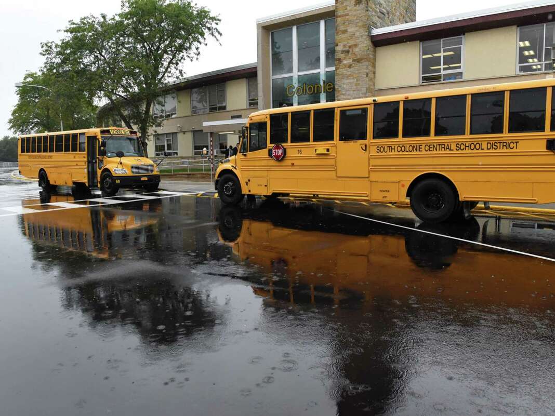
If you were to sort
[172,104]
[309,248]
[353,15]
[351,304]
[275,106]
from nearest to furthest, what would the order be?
[351,304], [309,248], [353,15], [275,106], [172,104]

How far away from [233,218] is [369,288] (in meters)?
6.76

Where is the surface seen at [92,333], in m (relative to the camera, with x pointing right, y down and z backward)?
(-1.79, 1.21, -4.35)

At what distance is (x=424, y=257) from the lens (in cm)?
727

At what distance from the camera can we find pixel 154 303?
17.0ft

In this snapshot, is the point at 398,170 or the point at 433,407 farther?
the point at 398,170

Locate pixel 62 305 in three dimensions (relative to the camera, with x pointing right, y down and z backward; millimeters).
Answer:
(-2470, 1124, -5166)

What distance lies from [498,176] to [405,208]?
3941 millimetres

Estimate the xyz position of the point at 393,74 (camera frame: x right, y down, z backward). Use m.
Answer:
(6.05, -6.95, -23.35)

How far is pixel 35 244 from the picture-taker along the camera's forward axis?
28.5ft

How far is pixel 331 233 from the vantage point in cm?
947

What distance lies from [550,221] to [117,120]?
36.9 meters

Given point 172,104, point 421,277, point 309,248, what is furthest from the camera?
point 172,104

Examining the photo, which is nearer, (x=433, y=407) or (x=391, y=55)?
(x=433, y=407)

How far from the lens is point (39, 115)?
5682 cm

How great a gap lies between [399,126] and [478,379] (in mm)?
8454

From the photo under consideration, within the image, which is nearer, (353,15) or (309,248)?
(309,248)

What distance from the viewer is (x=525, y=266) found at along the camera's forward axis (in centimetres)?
657

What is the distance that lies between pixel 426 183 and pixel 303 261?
194 inches

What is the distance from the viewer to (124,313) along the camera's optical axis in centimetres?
487

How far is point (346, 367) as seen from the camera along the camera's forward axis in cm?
359

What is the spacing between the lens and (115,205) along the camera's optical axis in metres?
15.0

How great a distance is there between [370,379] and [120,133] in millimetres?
18154
